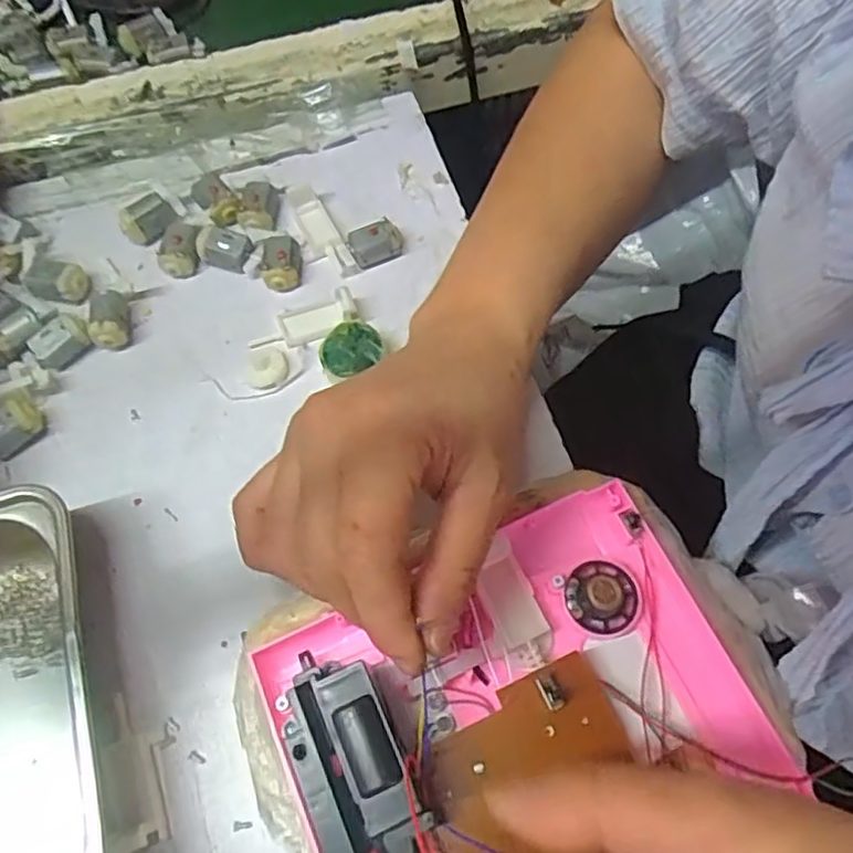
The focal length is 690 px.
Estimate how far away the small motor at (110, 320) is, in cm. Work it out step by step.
Opposite edges: (110, 290), (110, 351)
Physical size ≈ 3.2 cm
Size in pixels = 351 - 290 = 61 px
Distance from the camera = focal length * physical size / size in pixels = 690 * 3.2 / 61 = 36.2 cm
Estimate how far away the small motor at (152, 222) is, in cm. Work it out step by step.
Opposite edges: (124, 235), (169, 201)
Physical size ≈ 3.1 cm
Size in pixels = sqrt((169 - 124)^2 + (235 - 201)^2) = 56 px
Distance from the camera = focal length * physical size / size in pixels = 690 * 3.1 / 56 = 38.2 cm
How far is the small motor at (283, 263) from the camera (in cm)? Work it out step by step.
Opposite edges: (280, 235), (280, 292)
Physical size ≈ 3.1 cm
Size in pixels = 292 - 235 = 57 px
Distance from the camera = focal length * physical size / size in pixels = 690 * 3.1 / 57 = 37.5 cm
